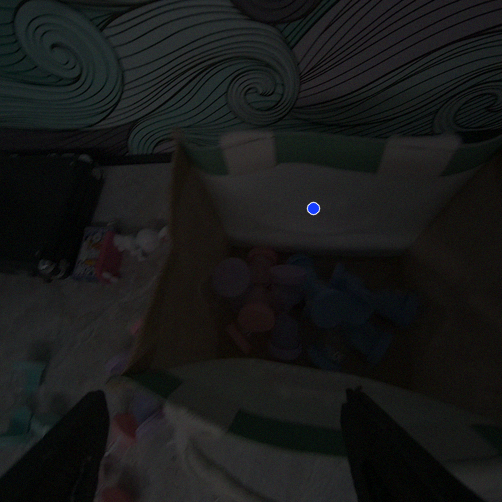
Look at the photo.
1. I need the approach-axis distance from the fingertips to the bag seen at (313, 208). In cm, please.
20.8 centimetres
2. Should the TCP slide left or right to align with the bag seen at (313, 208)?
right
